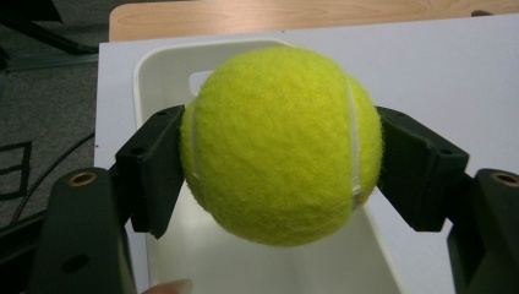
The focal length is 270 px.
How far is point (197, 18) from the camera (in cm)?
35.1
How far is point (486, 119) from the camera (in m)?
0.28
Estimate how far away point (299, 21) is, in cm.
37.0
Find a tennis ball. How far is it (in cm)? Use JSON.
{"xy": [282, 136], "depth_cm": 5.7}
